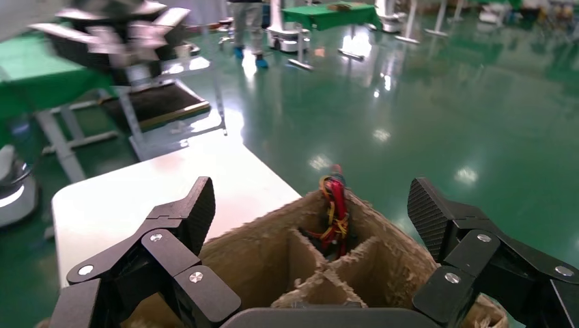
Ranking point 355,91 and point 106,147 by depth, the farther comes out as point 355,91.
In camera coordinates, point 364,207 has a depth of 0.4 metres.
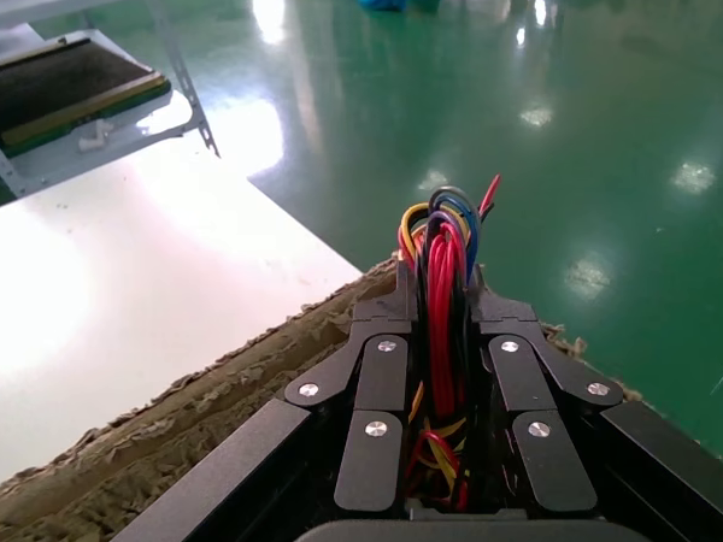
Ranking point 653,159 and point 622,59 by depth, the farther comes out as point 622,59.
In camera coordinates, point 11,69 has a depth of 1.7 metres.
